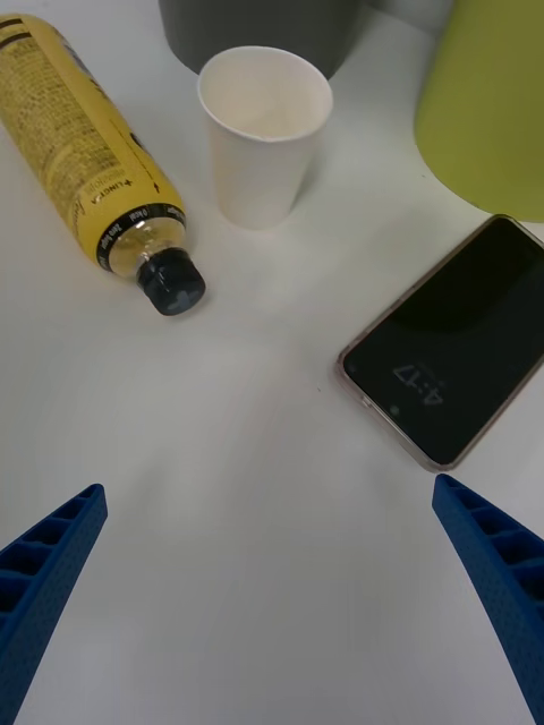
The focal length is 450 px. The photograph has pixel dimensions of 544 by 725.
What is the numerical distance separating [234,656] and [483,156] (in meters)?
0.336

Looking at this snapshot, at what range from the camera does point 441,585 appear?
229mm

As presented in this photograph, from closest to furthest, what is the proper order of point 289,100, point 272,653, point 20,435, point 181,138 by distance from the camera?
1. point 272,653
2. point 20,435
3. point 289,100
4. point 181,138

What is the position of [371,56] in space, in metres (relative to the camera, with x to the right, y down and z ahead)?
(0.088, -0.269, 0.385)

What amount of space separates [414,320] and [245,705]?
0.673 ft

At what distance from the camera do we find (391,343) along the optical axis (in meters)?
0.234

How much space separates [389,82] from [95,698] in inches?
18.23

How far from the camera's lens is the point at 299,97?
0.830ft

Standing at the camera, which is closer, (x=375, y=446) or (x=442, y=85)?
(x=375, y=446)

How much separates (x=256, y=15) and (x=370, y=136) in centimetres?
11.6

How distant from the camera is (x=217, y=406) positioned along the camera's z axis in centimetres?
25.2

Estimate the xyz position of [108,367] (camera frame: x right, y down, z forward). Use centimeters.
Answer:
(-9.3, 0.2, 25.4)

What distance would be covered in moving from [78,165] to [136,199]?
0.037m

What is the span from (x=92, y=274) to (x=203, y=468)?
13.9 centimetres

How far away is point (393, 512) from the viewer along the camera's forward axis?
0.241 metres

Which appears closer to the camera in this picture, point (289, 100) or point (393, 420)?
point (393, 420)

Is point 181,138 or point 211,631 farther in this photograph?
point 181,138

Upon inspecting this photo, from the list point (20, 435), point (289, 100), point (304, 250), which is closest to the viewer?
point (20, 435)

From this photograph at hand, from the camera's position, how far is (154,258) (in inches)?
9.08

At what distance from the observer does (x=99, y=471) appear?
23.2 centimetres

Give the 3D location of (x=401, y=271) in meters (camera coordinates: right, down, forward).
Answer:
(0.089, -0.063, 0.301)

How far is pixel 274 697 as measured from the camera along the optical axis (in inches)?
8.01

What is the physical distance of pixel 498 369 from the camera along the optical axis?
237 mm
